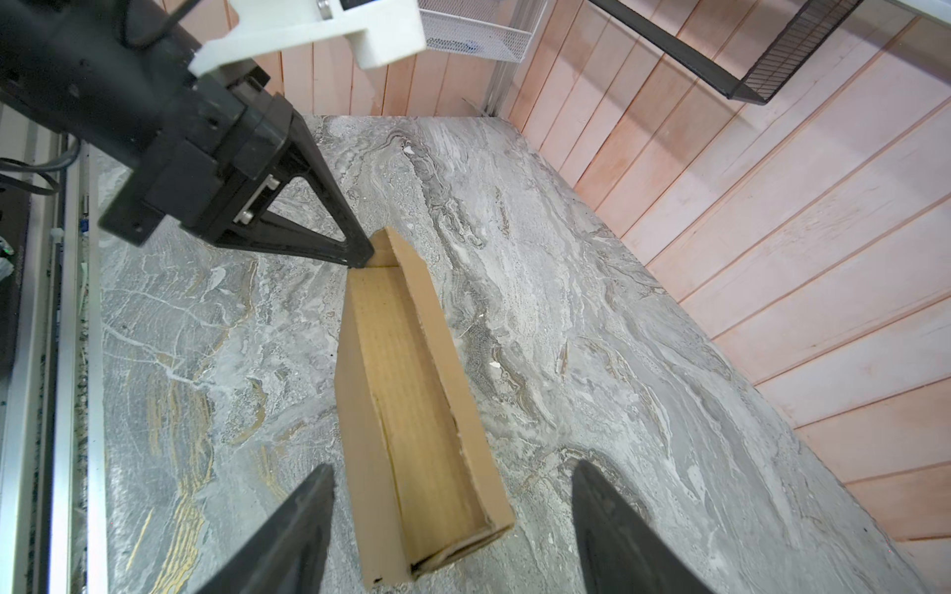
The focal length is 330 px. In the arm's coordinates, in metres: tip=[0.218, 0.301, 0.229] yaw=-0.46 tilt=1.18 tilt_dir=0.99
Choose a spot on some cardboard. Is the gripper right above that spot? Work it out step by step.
Cardboard: pixel (427, 491)
Going straight down, the gripper lands at: (403, 519)
Offset right in the picture ≈ 0.010 m
Offset up in the picture ≈ 0.011 m
Picture right, in the arm's axes = (cos(yaw), sin(yaw)) = (cos(-0.46), sin(-0.46)) = (0.896, -0.444)
Picture up, in the arm's axes = (-sin(yaw), cos(yaw)) = (0.444, 0.896)
Move = offset right × picture right + offset up × picture up = 0.010 × (0.896, -0.444) + 0.011 × (0.444, 0.896) = (0.014, 0.005) m
Target = tip + move = (0.218, 0.301) + (0.014, 0.005) = (0.232, 0.306) m
Distance to move = √(0.014² + 0.005²) = 0.015 m
Lined up (within 0.02 m)? 0.015 < 0.02, so yes
